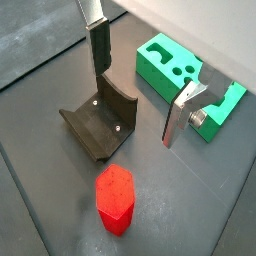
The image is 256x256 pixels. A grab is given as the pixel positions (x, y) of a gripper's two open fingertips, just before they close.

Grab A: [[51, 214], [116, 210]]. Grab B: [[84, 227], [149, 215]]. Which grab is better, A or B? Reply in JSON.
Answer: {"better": "B", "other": "finger_hits_object"}

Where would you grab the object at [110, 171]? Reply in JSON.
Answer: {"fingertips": [[90, 205], [140, 195]]}

